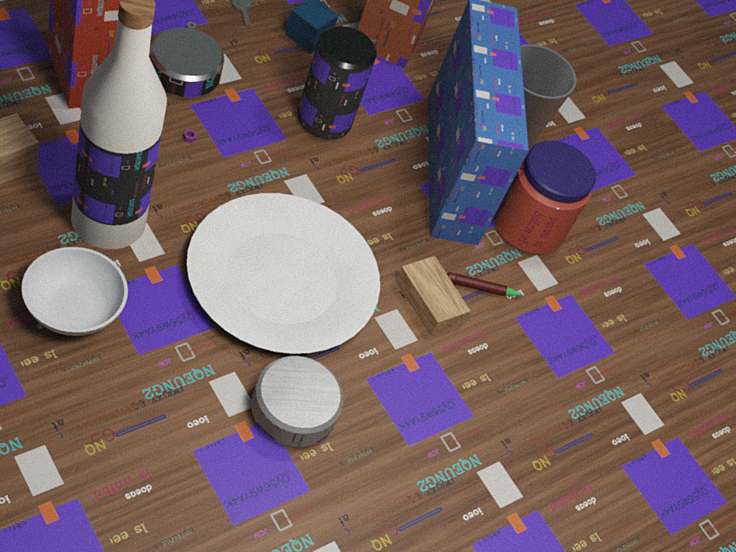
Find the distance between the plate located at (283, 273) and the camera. 128 cm from the camera.
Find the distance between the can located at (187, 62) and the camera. 138 cm from the camera.
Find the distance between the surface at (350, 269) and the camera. 130 cm from the camera.
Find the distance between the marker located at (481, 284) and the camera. 133 cm from the camera.
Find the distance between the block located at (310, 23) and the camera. 146 cm from the camera.
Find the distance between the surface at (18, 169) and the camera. 126 cm from the camera.
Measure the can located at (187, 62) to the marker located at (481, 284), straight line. I'd say 42 cm.
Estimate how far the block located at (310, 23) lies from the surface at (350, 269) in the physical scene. Somewhere around 34 cm.
